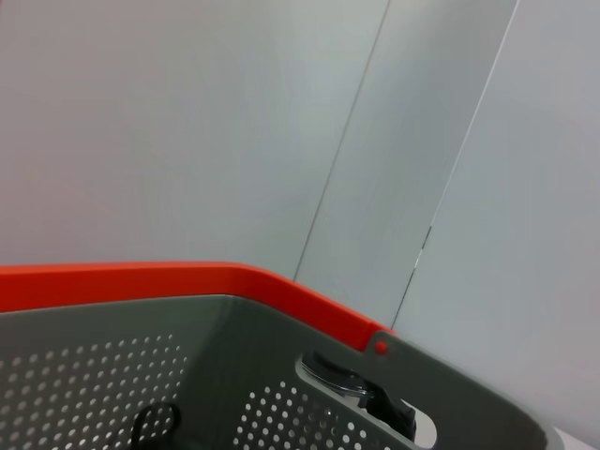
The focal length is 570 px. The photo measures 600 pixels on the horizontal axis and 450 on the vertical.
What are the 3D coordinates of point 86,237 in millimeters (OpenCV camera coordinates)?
(-147, 6, 408)

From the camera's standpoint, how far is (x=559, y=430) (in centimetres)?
86.2

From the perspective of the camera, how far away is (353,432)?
0.411 metres

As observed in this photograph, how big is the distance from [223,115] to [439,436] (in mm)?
289

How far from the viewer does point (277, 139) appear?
0.538 metres

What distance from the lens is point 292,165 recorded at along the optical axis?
573 millimetres

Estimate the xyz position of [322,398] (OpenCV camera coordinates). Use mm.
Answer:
(21, 126, 425)

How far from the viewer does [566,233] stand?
2.842 ft

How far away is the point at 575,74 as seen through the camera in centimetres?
85.1

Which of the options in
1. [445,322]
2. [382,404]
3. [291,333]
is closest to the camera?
[291,333]

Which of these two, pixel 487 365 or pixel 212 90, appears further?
pixel 487 365

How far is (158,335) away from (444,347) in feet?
2.239

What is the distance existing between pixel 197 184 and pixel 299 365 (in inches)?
6.65

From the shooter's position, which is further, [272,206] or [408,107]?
[408,107]

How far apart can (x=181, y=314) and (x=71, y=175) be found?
0.120 meters

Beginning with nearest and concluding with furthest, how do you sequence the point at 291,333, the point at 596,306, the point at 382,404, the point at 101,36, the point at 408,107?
the point at 101,36, the point at 291,333, the point at 382,404, the point at 408,107, the point at 596,306

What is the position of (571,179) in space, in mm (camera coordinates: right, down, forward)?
(413, -74, 859)

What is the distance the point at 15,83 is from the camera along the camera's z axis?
0.326 metres

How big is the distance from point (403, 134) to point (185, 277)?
0.444 m

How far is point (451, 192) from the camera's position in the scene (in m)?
0.955

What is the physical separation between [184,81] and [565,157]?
0.658 metres

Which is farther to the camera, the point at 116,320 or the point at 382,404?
the point at 382,404

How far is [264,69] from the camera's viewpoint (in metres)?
0.485
